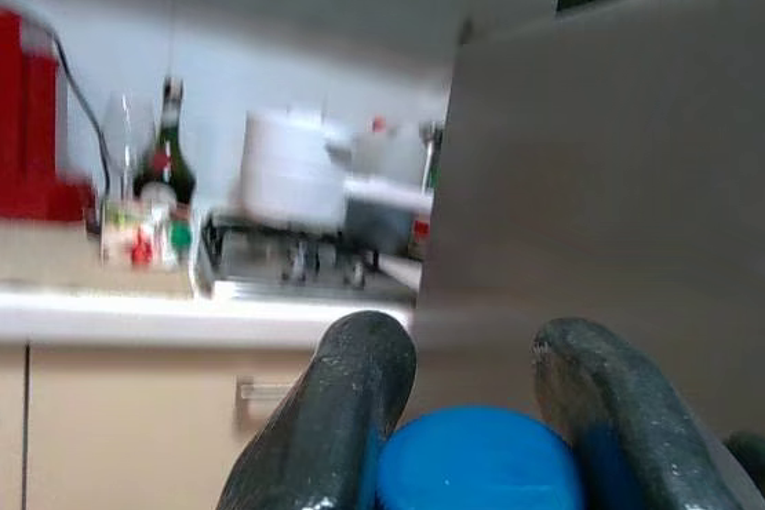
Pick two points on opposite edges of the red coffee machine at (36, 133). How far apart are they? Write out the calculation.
Actual size ≈ 26.1 cm
Edge pixels: (36, 26), (36, 218)
Apparent size = 218 - 26 = 192 px
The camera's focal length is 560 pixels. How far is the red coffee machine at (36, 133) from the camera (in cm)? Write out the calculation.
Depth = focal length · actual size / apparent size = 560 · 26.1 / 192 = 76.1 cm
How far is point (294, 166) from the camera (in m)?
0.88
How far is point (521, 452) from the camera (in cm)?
7.5
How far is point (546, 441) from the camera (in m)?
0.08
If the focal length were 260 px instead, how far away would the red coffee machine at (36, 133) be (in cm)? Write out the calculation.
Depth = focal length · actual size / apparent size = 260 · 26.1 / 192 = 35.3 cm
